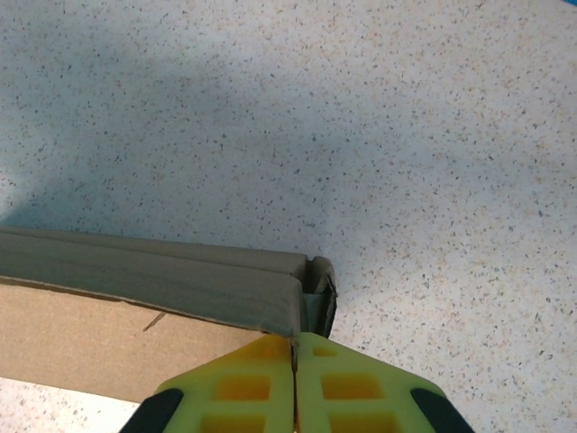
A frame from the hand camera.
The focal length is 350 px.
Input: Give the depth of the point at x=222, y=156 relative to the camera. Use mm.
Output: 305
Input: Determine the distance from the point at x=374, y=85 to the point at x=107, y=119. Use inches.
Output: 9.5
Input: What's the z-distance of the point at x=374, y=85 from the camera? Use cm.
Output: 30.6
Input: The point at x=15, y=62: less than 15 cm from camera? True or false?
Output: false
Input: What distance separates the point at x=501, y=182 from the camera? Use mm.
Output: 283
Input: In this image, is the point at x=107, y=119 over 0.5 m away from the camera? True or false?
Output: false
